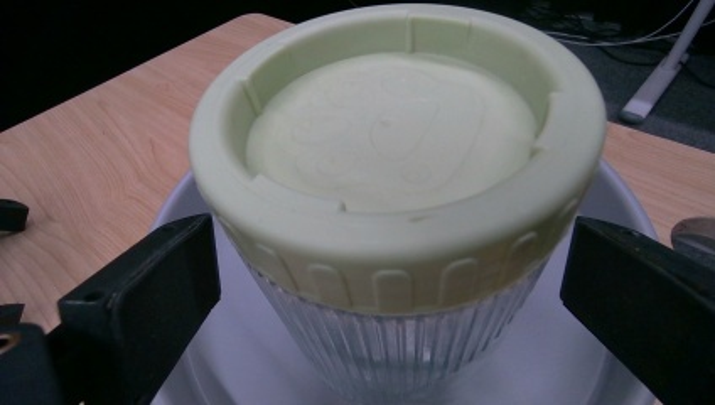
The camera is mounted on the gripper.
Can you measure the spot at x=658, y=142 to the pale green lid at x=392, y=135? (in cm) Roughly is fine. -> Around 28 cm
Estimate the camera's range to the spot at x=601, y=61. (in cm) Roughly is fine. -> Around 137 cm
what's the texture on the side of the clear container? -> It has vertical ribs running down its side.
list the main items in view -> lidded clear container, round dish, table, black gripper jaws, cables
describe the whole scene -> A clear ribbed container with a pale green lid sits in a light greyish round dish on a wood-grain table. Black gripper jaws are on either side of it. The background is dark, with some cables and a light-coloured stand leg at the top right.
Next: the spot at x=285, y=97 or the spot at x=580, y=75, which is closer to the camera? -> The spot at x=580, y=75
